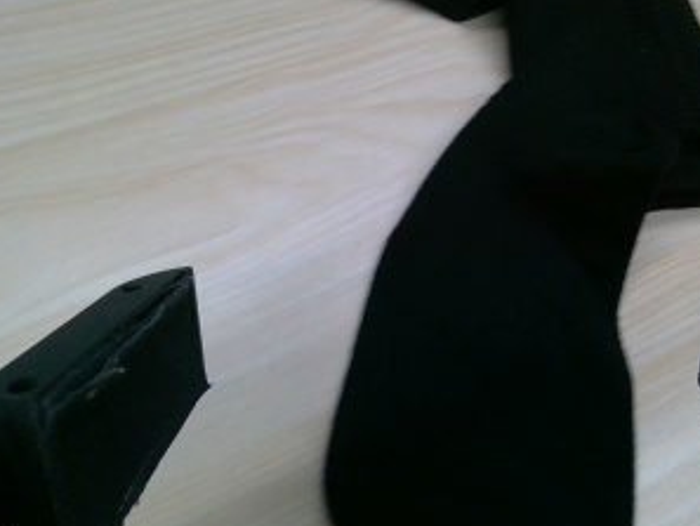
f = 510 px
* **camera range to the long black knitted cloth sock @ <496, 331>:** 151 mm.
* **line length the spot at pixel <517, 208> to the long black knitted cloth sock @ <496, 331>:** 46 mm.
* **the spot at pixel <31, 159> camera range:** 186 mm.
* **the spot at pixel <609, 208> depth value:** 165 mm.
